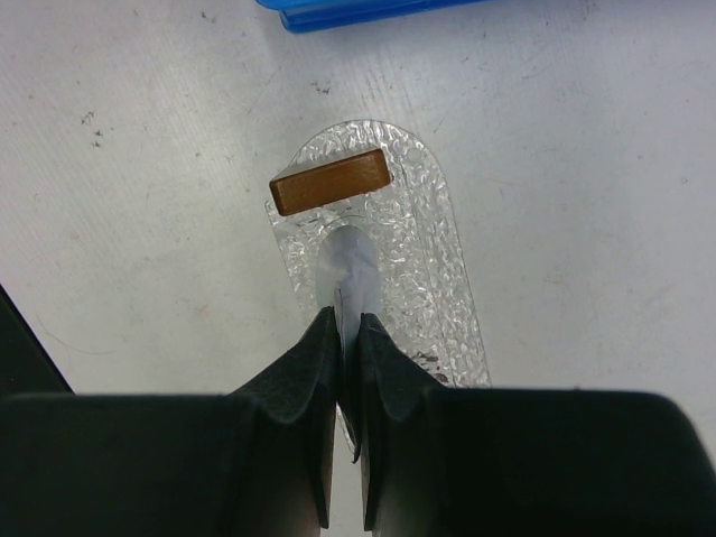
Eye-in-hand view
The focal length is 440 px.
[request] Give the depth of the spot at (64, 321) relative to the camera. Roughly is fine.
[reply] 0.33 meters
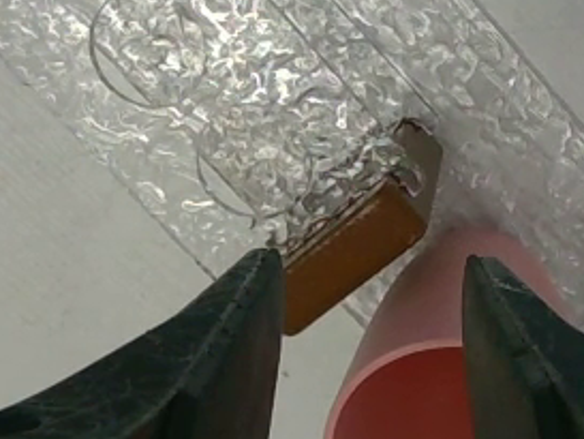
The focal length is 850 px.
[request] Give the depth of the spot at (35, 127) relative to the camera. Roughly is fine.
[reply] 0.35 meters
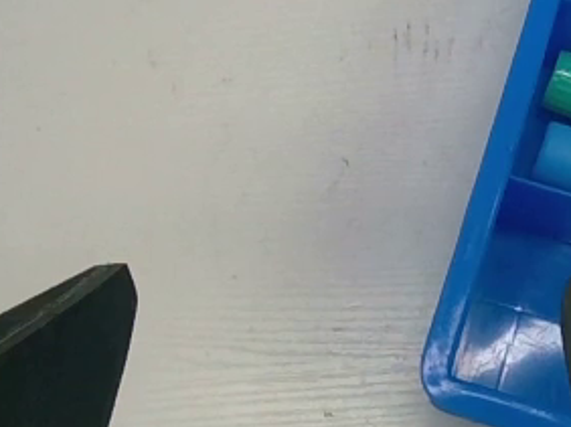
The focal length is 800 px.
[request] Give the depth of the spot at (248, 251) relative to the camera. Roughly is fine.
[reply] 0.37 meters
